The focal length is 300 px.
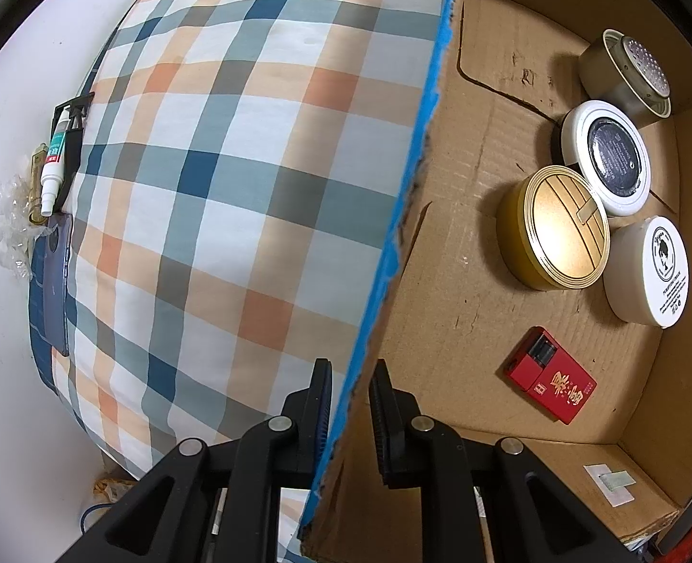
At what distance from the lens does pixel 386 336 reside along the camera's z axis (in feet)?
0.51

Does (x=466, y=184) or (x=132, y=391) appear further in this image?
(x=132, y=391)

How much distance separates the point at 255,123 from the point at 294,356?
147 millimetres

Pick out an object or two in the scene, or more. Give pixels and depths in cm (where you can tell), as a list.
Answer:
- dark phone (56, 281)
- red lighter box (552, 376): 13.4 cm
- black clip (74, 122)
- silver tin (630, 72)
- dark lid (609, 158)
- cream jar (652, 271)

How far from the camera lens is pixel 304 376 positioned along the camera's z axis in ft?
0.55

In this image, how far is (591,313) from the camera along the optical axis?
5.44 inches

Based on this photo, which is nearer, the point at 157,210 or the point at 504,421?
the point at 504,421

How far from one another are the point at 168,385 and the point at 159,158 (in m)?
0.17

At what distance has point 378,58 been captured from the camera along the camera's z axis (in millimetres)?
149

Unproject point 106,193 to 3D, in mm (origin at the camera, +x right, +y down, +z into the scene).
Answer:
(-202, -76, 178)

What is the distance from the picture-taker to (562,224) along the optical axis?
0.371ft

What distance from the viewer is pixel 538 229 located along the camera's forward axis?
0.11 metres

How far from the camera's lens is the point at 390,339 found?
15.6cm

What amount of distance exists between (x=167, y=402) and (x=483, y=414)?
224mm

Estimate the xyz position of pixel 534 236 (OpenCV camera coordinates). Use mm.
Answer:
(87, -21, 115)

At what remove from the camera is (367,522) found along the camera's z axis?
72 millimetres

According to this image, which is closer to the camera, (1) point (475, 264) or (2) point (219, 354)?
(1) point (475, 264)

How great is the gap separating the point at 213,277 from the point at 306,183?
0.08 meters
